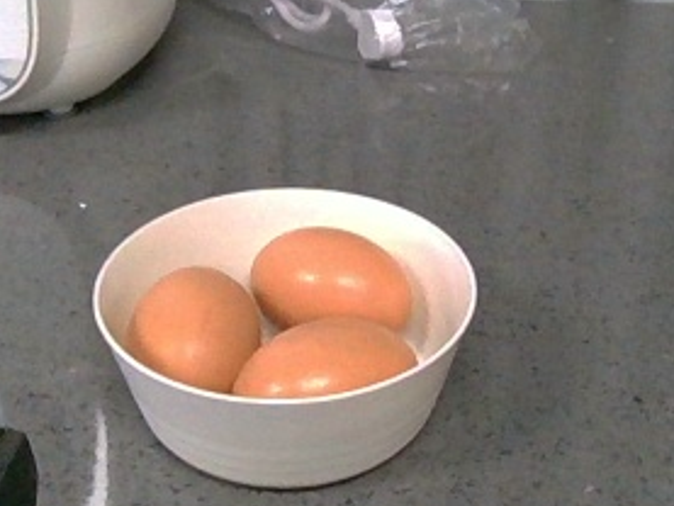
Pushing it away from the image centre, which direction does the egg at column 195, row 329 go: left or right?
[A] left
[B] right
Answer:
A
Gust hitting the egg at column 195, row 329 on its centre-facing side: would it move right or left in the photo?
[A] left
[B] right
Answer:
A
